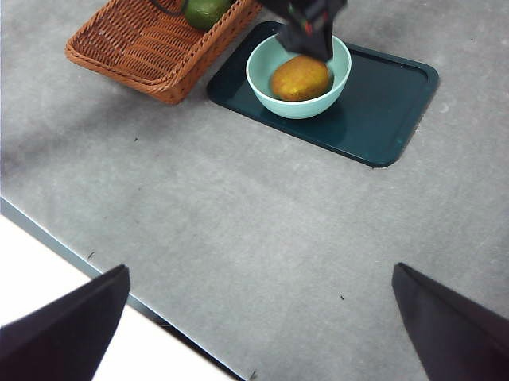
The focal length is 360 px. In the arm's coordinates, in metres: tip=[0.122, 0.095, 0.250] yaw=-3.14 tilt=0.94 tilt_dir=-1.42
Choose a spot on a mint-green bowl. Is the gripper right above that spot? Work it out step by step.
Mint-green bowl: pixel (269, 55)
Where the gripper would land: (310, 359)
Gap right in the picture: about -0.025 m
Gap up in the picture: about 0.336 m
Picture right, in the arm's axes = (cos(yaw), sin(yaw)) = (cos(-3.14), sin(-3.14)) = (-1.000, -0.002)
Picture up, in the arm's axes = (-sin(yaw), cos(yaw)) = (0.002, -1.000)
Move = gap right * picture right + gap up * picture up = -0.025 * (-1.000, -0.002) + 0.336 * (0.002, -1.000) = (0.026, -0.336) m
New position = tip + move = (0.122, 0.095) + (0.026, -0.336) = (0.148, -0.241) m
Length of the move = sqrt(0.026^2 + (-0.336)^2) = 0.337 m
Lined up (within 0.02 m)? 0.337 >= 0.02, so no
